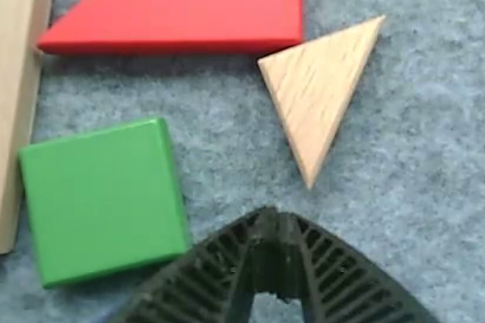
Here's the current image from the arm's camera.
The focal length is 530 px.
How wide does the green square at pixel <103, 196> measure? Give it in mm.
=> 36 mm
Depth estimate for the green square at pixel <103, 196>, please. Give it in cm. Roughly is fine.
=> 13 cm
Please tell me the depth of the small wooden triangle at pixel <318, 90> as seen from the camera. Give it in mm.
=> 131 mm
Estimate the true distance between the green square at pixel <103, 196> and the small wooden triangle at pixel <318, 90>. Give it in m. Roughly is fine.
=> 0.06 m
